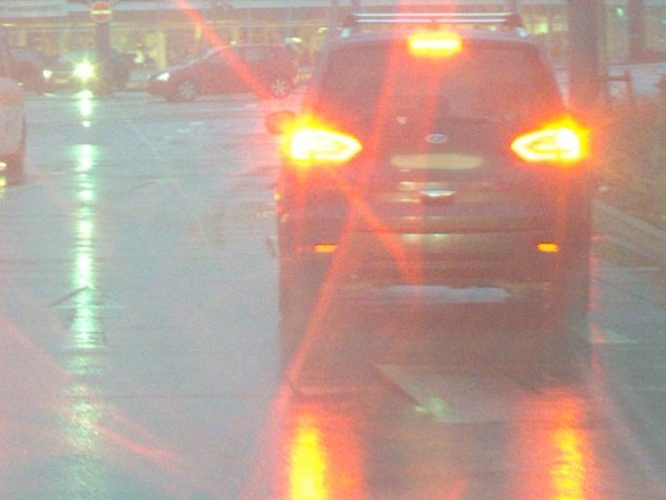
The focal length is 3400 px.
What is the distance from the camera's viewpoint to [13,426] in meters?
51.4

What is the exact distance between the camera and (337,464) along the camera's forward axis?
19.0 m

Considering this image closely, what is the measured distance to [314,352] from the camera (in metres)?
19.0

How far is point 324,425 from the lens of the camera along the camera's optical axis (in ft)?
62.5

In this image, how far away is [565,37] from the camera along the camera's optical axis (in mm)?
26952

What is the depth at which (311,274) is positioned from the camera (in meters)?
19.1

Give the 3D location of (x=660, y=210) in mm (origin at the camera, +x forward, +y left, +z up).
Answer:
(26935, -2603, 310)

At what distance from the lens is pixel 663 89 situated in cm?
2691

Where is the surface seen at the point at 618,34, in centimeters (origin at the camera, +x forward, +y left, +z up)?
(2694, -227, 170)

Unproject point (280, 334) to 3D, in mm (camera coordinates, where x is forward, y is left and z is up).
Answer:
(19037, 292, -472)

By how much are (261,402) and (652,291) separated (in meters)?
8.41

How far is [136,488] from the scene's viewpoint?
62.2ft

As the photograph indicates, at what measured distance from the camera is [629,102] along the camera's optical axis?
26.9 m
